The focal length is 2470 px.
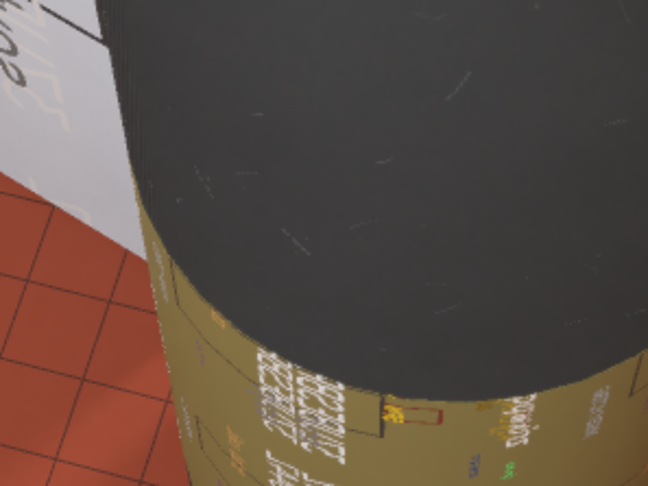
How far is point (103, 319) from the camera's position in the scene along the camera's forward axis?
0.488m

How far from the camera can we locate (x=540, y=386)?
31.2 cm

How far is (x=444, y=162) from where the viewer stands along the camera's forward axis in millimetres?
253

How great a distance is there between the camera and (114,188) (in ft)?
1.539

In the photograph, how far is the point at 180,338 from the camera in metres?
0.350

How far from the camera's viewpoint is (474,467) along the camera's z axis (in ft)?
1.103

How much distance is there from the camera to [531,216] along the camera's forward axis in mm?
266
